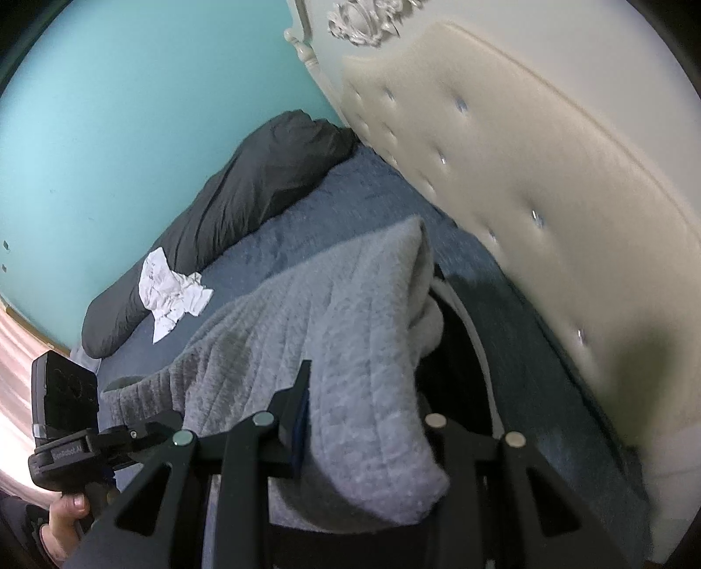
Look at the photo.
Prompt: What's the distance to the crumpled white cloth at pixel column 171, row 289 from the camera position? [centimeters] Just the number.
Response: 89.3

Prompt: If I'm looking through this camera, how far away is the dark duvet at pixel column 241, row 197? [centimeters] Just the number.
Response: 77.7

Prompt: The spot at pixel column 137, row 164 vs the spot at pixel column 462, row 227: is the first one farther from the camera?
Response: Yes.

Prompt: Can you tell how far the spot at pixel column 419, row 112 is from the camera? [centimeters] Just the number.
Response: 28.7

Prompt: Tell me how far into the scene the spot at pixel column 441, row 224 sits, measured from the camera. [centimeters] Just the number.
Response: 46.5

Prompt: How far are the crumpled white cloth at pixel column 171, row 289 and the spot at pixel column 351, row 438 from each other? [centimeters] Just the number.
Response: 108.3

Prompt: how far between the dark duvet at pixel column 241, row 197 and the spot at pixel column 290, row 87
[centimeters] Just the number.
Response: 48.7

